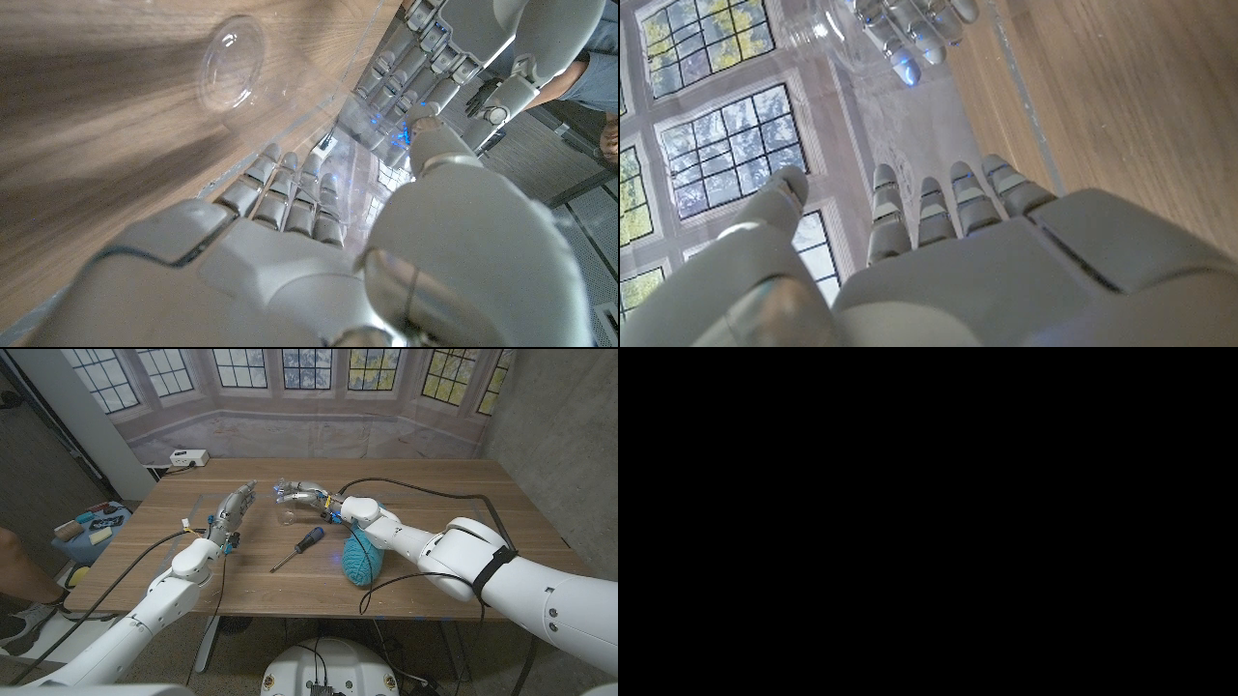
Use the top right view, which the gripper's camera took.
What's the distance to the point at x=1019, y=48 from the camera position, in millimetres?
281mm
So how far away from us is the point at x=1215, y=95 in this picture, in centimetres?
13.8cm
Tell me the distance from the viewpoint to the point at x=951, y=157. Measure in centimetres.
55.7cm
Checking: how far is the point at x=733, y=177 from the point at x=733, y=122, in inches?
3.7in
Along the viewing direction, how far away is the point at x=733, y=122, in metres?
0.533m
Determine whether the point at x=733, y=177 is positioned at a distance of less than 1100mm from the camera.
yep
